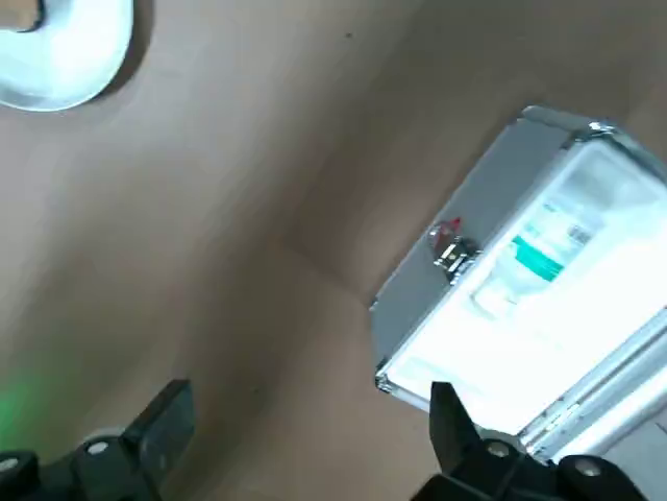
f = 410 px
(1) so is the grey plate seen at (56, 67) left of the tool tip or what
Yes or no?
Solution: Yes.
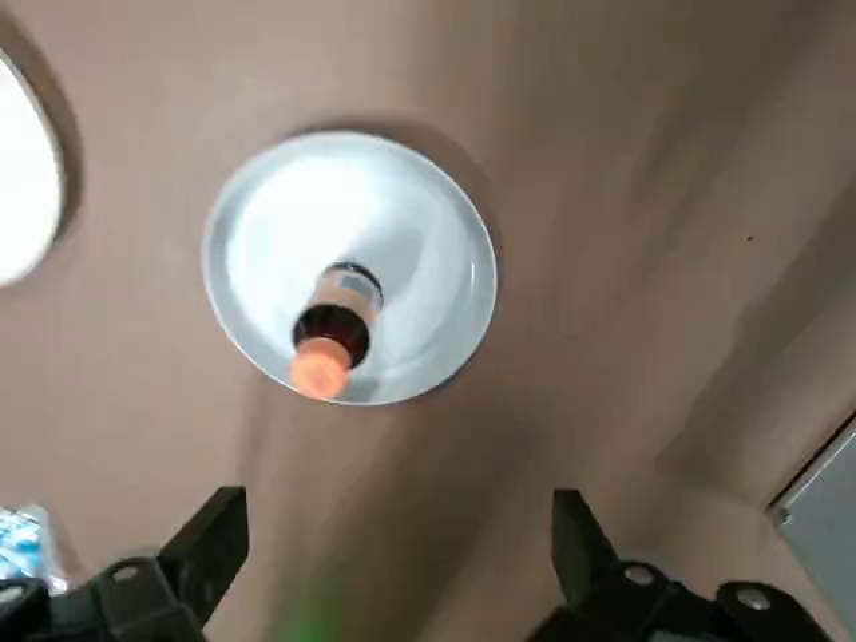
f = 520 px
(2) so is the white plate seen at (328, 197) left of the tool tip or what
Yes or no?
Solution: Yes.
